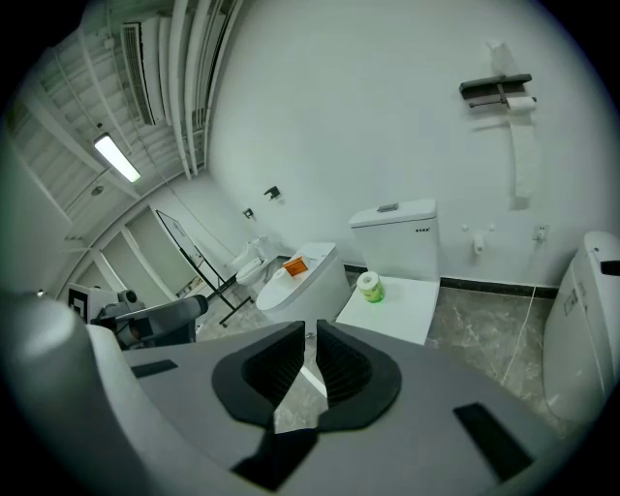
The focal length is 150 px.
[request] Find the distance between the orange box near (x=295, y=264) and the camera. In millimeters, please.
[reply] 952mm
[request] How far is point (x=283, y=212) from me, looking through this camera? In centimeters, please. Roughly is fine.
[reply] 172cm
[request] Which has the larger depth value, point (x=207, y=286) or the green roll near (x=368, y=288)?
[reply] Point (x=207, y=286)
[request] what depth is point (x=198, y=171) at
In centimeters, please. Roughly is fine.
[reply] 276cm
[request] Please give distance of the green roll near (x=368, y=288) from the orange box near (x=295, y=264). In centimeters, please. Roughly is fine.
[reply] 53cm
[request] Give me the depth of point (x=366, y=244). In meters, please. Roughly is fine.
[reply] 0.66m
